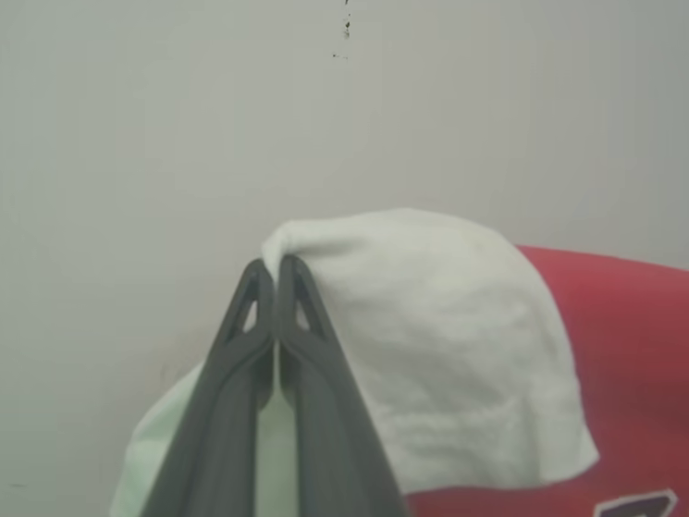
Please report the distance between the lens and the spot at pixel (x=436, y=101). Approx. 12.5 in
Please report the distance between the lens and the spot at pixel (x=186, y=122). Approx. 11.0 in
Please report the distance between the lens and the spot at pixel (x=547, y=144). Approx. 14.0 in
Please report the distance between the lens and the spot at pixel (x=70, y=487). Approx. 12.5 in
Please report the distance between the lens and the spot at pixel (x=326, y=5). Approx. 11.3 in
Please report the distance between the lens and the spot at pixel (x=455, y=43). Approx. 13.2 in
